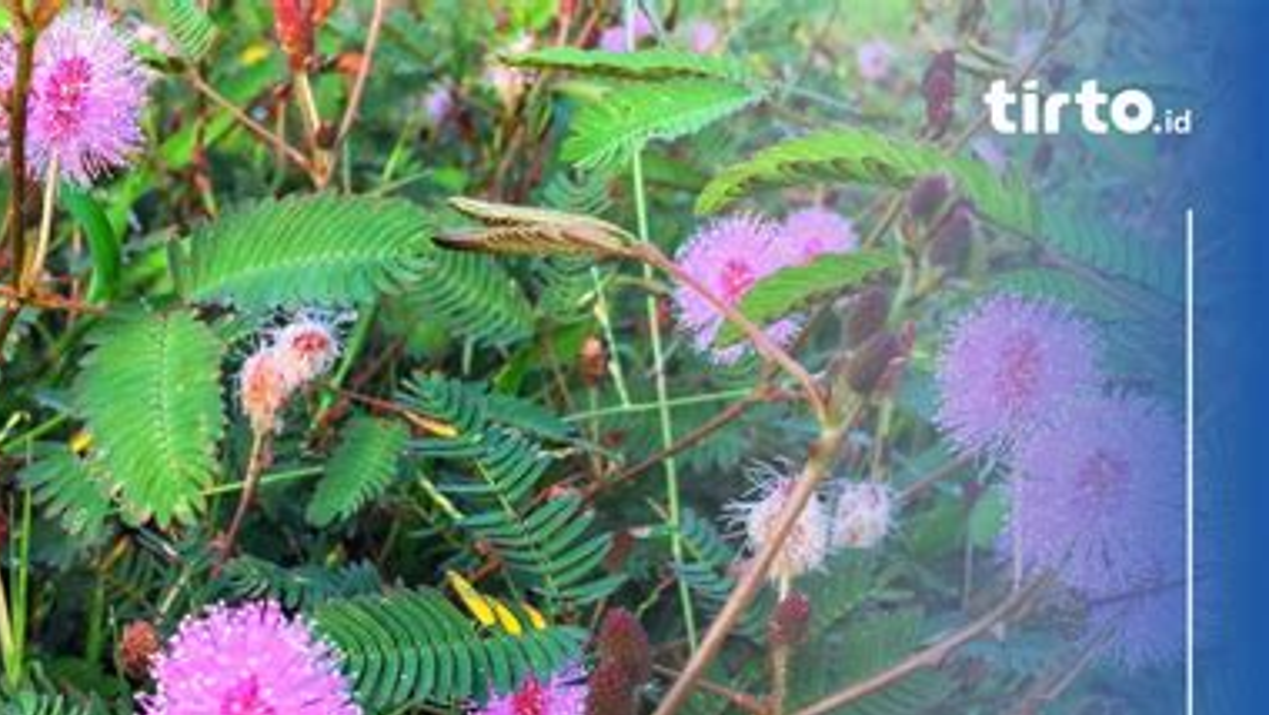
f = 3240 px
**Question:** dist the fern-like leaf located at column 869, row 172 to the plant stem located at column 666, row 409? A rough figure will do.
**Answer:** I get 0.04 meters.

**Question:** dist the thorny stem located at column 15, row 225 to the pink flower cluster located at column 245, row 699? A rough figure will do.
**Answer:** I get 0.06 meters.

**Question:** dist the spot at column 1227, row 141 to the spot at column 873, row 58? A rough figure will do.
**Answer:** I get 0.04 meters.

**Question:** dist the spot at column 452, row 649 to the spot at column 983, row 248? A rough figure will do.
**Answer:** I get 0.07 meters.

